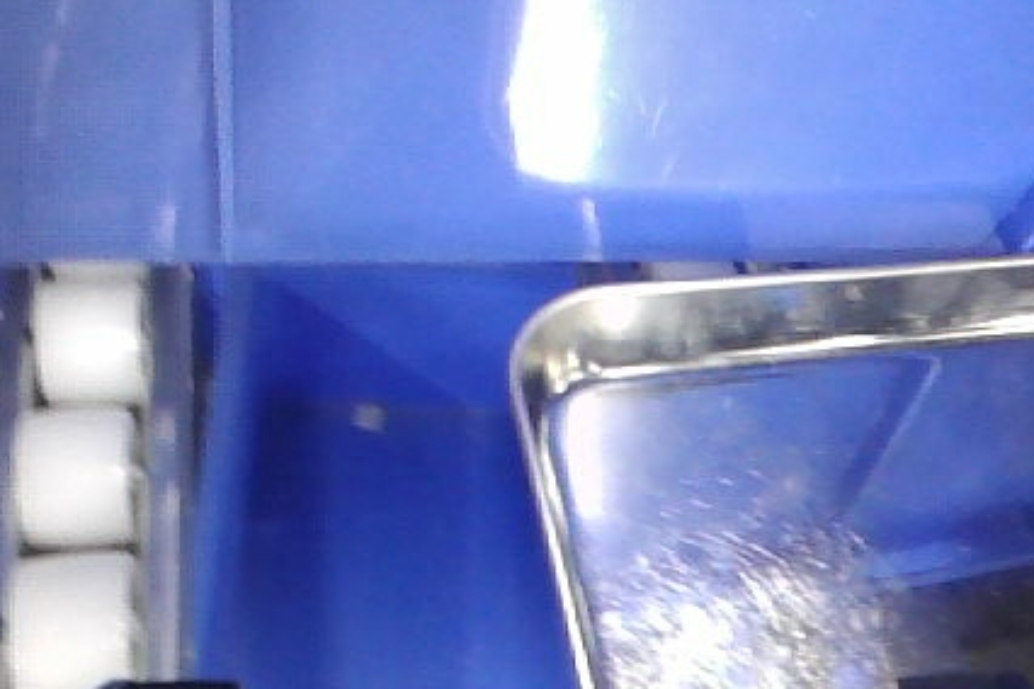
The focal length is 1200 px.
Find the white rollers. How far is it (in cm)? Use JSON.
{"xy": [78, 479], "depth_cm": 28.3}
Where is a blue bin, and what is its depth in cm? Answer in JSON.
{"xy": [389, 605], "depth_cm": 81.1}
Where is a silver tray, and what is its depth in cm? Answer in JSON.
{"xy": [899, 297], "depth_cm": 31.6}
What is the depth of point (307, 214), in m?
0.284
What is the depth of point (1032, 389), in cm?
34.9
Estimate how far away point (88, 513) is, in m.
0.279
